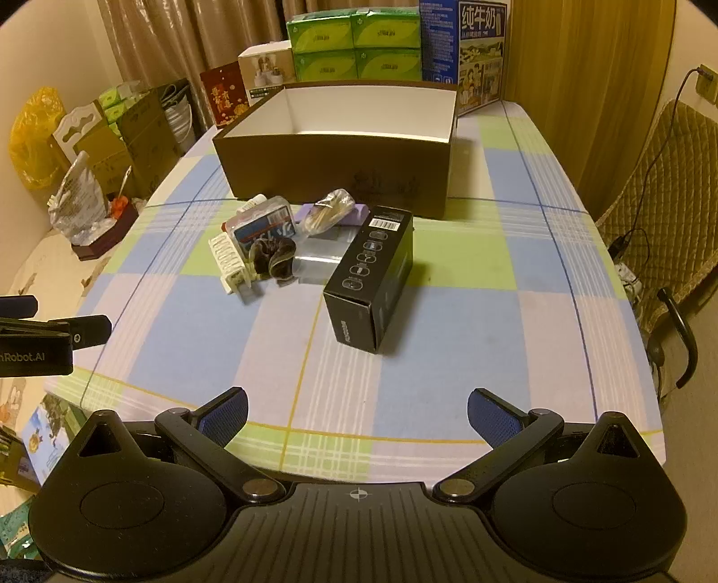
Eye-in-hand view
So which is further, the black carton at pixel x=372, y=278 or the dark scrunchie at pixel x=273, y=258?

The farther one is the dark scrunchie.

distance camera the blue milk carton at pixel x=464, y=49
(Unit: cm)

About 49.5 centimetres.

I'm checking: the open brown box at pixel x=332, y=165 further than 20 centimetres from the camera? (yes/no)

yes

What's the z-distance of pixel x=236, y=110 from the camera, in cm?

Around 67.8 centimetres.

Pixel x=312, y=262 and pixel x=536, y=338: which one is nearer to the camera?

Should be pixel x=536, y=338.

Distance to pixel x=122, y=330 exceeds distance to pixel x=417, y=473 by how much, in cm?

Depth difference is 11.8 centimetres.

